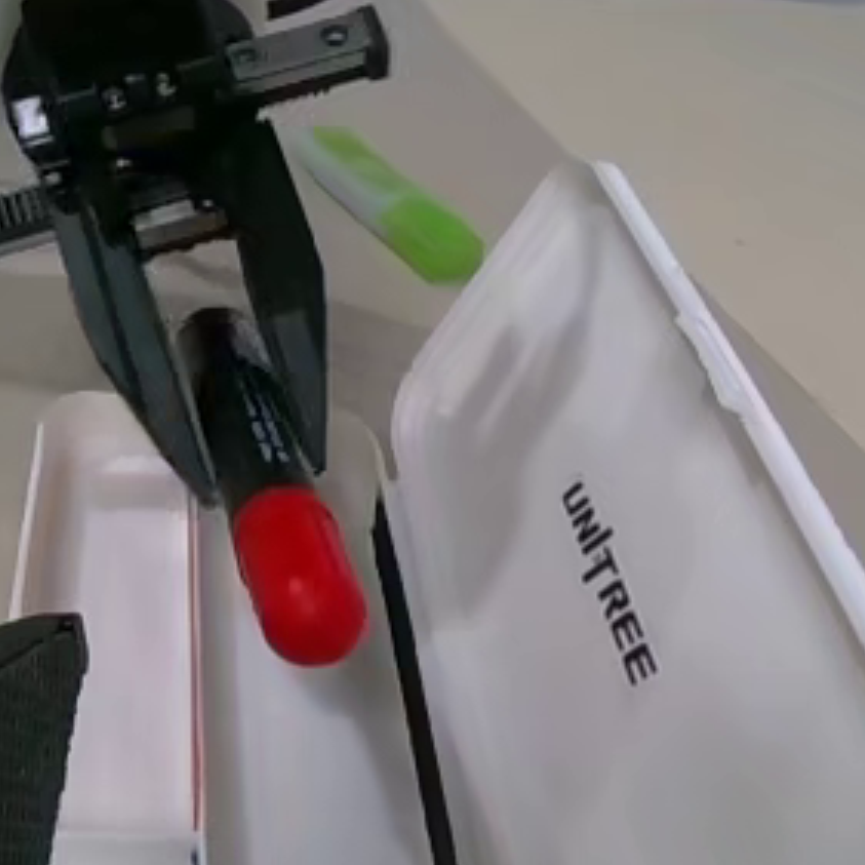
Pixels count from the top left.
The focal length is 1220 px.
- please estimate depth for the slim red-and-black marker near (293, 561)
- Approximately 21.1 cm
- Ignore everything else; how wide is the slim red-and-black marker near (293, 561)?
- Approximately 1.7 cm
